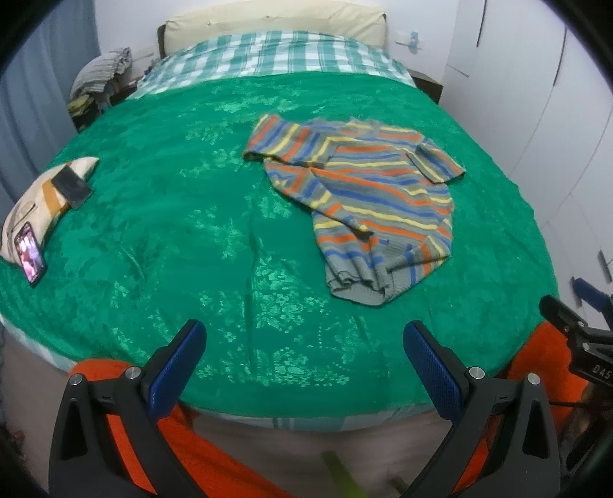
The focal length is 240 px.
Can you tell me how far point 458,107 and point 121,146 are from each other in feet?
6.71

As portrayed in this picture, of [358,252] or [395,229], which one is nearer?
[358,252]

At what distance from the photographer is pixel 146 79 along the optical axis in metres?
1.06

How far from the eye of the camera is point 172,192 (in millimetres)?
370

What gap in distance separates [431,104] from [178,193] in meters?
0.94

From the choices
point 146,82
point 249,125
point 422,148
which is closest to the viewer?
point 422,148

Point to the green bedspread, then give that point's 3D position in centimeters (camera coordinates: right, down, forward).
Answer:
(192, 215), at (-17.4, -6.0, 34.1)

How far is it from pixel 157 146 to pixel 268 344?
53.3 centimetres

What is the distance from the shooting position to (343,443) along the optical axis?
0.49m

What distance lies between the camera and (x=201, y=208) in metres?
0.35

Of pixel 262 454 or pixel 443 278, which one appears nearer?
pixel 443 278

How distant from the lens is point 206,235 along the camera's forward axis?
12.58 inches

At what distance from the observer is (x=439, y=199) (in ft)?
1.25

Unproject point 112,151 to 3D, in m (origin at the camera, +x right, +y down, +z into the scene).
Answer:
(-0.562, -0.299, 0.477)

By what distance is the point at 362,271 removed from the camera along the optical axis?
0.28 m

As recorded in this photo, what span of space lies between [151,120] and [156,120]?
2.8 cm

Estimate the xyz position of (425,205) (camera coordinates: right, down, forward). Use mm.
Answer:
(210, -81, 362)

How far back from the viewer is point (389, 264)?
0.931ft
